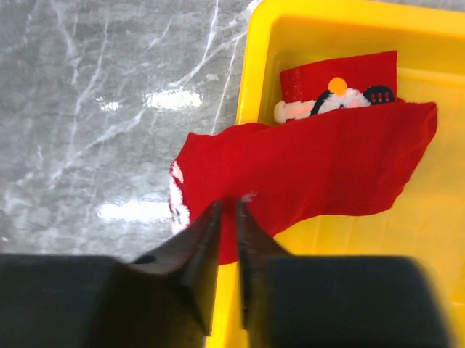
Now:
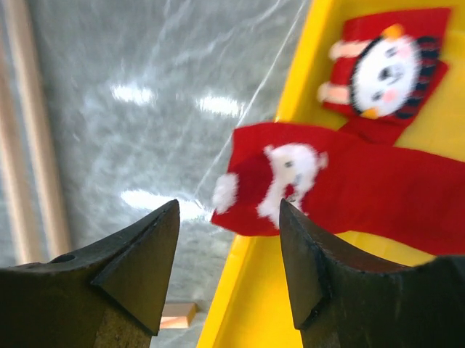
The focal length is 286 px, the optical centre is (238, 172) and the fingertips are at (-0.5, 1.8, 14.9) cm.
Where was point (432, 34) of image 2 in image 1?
[384, 80]
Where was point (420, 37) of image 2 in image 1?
[370, 85]
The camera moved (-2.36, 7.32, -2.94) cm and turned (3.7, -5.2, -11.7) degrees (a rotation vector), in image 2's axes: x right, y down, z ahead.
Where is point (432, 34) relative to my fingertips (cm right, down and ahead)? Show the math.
Same point in image 1: (384, 80)
Lens distortion: small
Without the rotation = (384, 80) rotated by (-3.7, 5.2, 11.7) degrees = (430, 131)
Shift in y = 131 - 34 = 97 px
Pixels from centre = 131 - 172 = -41 px
Depth = (focal length · move down - pixels from centre · move ahead) / shift = (286 · 7.32 - (-41) · (-2.94)) / 97 = (2093.52 - 120.54) / 97 = 1972.98 / 97 = 20.3 cm
Right of the camera ≈ 14.0 cm
Down from the camera ≈ -10.0 cm
From the fingertips = (right, down, depth) - fingertips = (14.0, -10.0, 20.3) - (-0.5, 1.8, 14.9) = (14.5, -11.8, 5.4) cm
If I closed now, would that point be between the fingertips? no
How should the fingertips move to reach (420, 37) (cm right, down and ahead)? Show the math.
Same point in image 1: (370, 85)
Lens distortion: small
Without the rotation = (370, 85) rotated by (-3.7, 5.2, 11.7) degrees = (414, 133)
Shift in y = 133 - 37 = 96 px
Pixels from centre = 133 - 172 = -39 px
Depth = (focal length · move down - pixels from centre · move ahead) / shift = (286 · 7.32 - (-39) · (-2.94)) / 96 = (2093.52 - 114.66) / 96 = 1978.86 / 96 = 20.6 cm
Right of the camera ≈ 13.3 cm
Down from the camera ≈ -9.9 cm
From the fingertips = (right, down, depth) - fingertips = (13.3, -9.9, 20.6) - (-0.5, 1.8, 14.9) = (13.8, -11.7, 5.7) cm
If I closed now, would that point be between the fingertips? no
